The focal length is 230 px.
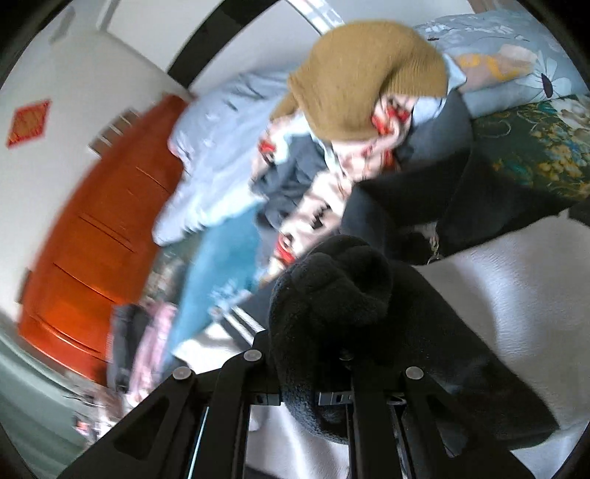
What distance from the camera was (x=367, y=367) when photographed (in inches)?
2.85

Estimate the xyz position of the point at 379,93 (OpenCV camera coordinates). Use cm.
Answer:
(10.1, -19.2, 20.8)

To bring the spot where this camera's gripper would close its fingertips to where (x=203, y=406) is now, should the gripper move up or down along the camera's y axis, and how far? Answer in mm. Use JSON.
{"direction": "down", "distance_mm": 20}

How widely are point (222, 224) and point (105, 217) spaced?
2.431 ft

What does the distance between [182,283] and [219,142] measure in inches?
20.14

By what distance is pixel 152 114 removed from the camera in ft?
3.35

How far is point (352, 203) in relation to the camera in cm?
21.8

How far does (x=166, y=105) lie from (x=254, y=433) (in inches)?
66.99

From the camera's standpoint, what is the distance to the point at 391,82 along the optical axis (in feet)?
0.64

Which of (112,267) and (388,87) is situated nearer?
(388,87)

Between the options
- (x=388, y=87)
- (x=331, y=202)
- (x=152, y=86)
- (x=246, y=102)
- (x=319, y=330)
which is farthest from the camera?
(x=152, y=86)

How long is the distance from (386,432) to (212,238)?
623 mm

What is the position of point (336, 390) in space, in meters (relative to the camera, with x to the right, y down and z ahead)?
(0.015, 0.049, 0.070)

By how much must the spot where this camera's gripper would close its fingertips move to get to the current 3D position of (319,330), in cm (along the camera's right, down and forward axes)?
(0.8, -0.8, -4.8)

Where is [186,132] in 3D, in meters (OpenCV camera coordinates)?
(-0.510, -0.573, 0.868)

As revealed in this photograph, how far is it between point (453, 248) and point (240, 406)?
0.629ft

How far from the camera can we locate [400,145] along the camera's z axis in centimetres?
24.3

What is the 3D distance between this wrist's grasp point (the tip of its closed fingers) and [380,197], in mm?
150

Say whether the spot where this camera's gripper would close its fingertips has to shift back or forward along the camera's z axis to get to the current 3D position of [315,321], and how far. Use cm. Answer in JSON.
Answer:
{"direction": "back", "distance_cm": 4.7}

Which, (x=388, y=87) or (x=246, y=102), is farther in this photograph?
(x=246, y=102)

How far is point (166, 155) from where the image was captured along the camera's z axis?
1060 millimetres

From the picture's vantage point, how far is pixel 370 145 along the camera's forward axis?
9.48 inches

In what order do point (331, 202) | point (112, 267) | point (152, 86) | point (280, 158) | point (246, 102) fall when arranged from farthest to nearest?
point (152, 86) > point (112, 267) > point (246, 102) > point (280, 158) > point (331, 202)

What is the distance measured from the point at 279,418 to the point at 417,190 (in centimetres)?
26.9

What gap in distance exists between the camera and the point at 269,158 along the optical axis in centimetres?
37.9

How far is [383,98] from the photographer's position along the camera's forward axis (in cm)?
21.4

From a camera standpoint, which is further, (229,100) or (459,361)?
(229,100)
